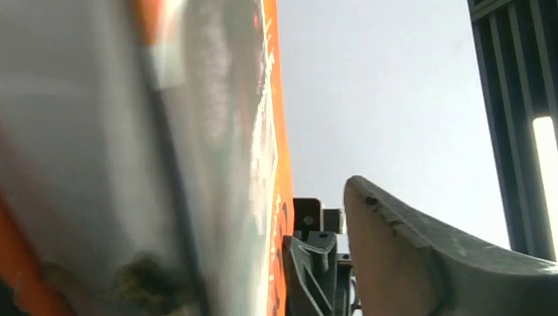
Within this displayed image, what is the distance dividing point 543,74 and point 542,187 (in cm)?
50.8

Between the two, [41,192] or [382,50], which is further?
[382,50]

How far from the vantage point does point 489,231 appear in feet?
2.499

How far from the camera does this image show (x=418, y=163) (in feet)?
2.433

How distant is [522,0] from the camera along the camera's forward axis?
1928 mm

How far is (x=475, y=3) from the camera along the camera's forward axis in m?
2.192

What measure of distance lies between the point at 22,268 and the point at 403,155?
721 mm

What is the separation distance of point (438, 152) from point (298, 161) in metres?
0.241

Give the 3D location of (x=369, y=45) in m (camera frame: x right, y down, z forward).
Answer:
(0.152, -0.192, 0.733)

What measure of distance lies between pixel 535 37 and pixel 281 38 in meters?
1.664

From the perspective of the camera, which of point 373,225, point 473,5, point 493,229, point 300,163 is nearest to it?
point 373,225

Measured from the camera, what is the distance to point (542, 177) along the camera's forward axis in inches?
78.74

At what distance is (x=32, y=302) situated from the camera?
0.064 meters

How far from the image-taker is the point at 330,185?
2.362 ft

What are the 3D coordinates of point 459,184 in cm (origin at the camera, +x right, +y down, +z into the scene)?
(30.3, 4.4, 75.2)

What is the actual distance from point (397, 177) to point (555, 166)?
60.73 inches

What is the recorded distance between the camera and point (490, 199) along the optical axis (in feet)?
2.500

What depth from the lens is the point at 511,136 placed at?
7.032 ft

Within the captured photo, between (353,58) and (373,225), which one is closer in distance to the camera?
(373,225)

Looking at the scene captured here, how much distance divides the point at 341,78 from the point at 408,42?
13.5 cm

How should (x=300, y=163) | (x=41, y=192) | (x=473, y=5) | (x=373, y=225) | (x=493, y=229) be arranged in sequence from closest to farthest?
1. (x=41, y=192)
2. (x=373, y=225)
3. (x=300, y=163)
4. (x=493, y=229)
5. (x=473, y=5)

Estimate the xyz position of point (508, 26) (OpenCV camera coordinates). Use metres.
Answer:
(1.064, -0.613, 2.032)
